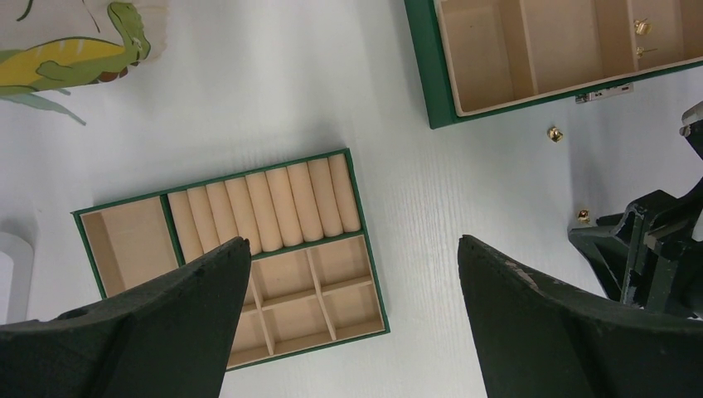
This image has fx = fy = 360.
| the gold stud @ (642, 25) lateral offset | right 240 millimeters |
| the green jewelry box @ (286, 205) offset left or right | left 53 millimeters |
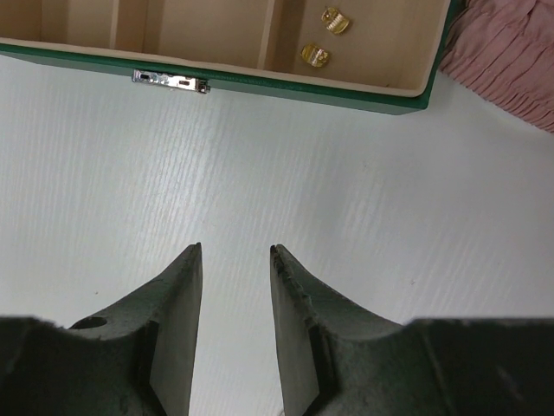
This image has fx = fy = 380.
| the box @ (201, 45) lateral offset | left 20 millimeters |
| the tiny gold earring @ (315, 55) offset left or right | right 43 millimeters |
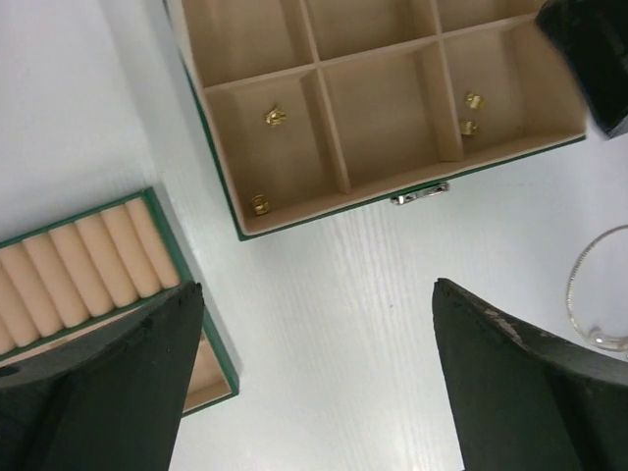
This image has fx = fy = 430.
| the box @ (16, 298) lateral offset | left 190 millimeters |
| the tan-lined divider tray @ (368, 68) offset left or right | right 35 millimeters |
